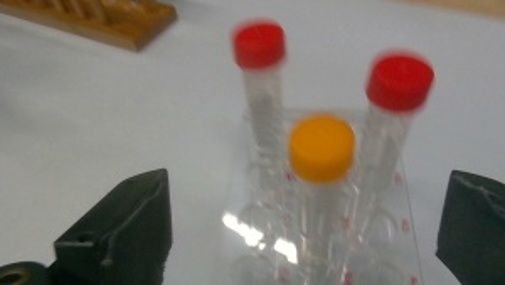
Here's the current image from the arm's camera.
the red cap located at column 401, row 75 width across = 1.9 cm.
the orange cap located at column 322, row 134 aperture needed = 1.9 cm.
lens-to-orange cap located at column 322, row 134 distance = 11.3 cm.
